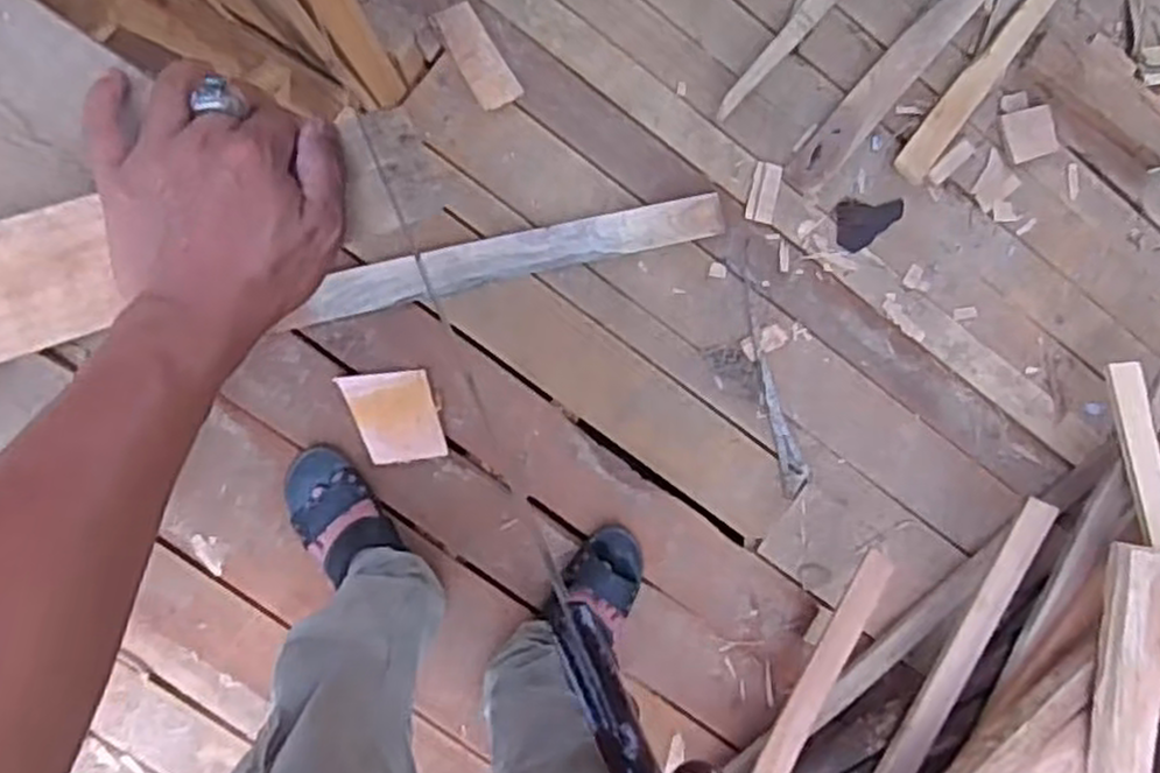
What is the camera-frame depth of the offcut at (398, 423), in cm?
117.4
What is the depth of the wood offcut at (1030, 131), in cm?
132.8
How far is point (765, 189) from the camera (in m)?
1.26
